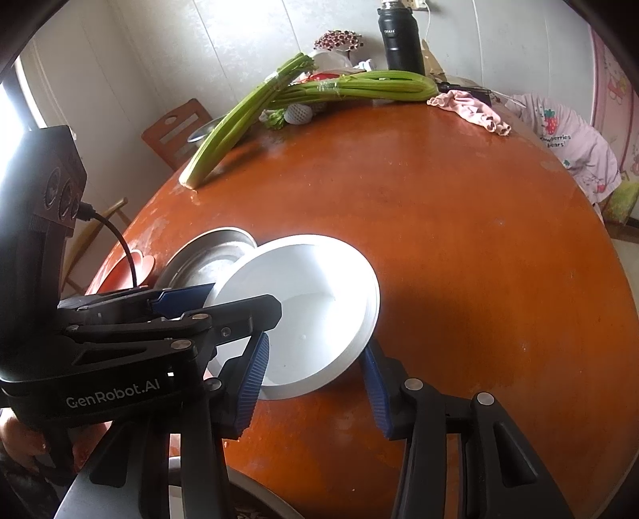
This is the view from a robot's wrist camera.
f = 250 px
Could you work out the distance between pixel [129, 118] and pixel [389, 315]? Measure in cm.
146.6 cm.
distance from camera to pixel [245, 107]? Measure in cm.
38.0 cm.
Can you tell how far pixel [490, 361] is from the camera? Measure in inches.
5.0 in.
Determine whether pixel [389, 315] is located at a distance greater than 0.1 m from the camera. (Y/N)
Y.
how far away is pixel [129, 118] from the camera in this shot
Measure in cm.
81.4 cm.
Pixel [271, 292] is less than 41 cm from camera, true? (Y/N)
Y.
